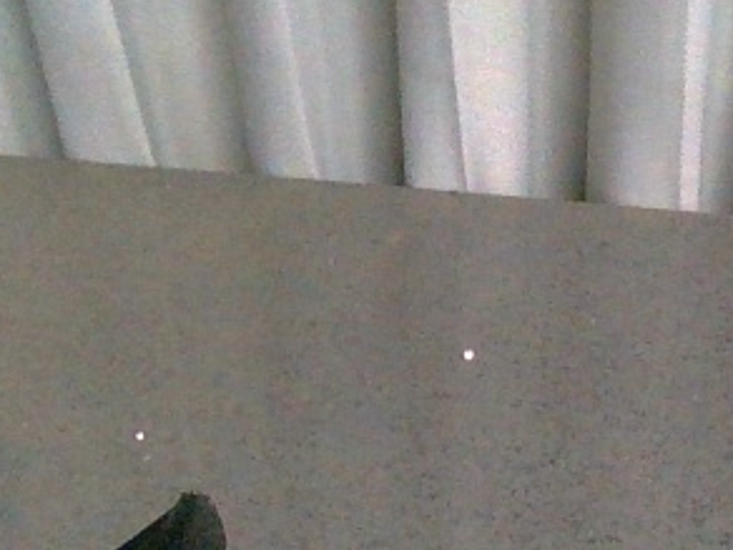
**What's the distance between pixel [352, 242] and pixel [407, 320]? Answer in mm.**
114mm

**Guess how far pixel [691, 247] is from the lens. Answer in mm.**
661mm

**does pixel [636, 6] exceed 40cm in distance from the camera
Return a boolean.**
true

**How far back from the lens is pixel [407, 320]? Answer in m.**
0.603m

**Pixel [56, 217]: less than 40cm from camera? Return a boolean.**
false

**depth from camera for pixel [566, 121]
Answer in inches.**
27.9in

